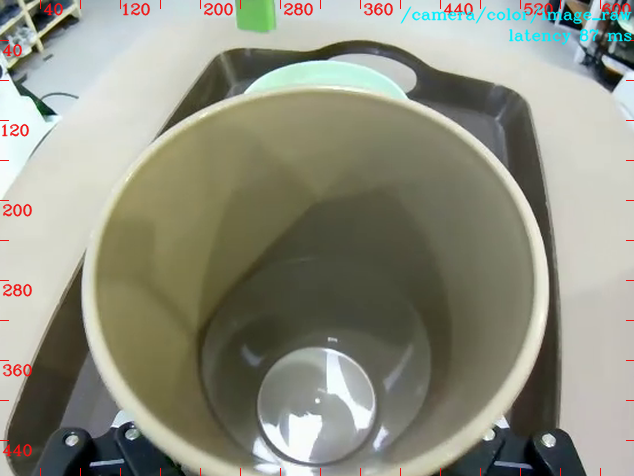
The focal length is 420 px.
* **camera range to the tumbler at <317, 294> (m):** 0.144
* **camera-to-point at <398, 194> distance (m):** 0.108
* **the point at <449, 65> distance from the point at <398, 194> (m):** 0.353
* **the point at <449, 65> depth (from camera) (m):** 0.395
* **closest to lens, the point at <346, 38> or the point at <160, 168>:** point at <160, 168>
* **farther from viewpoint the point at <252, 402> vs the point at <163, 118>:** point at <163, 118>
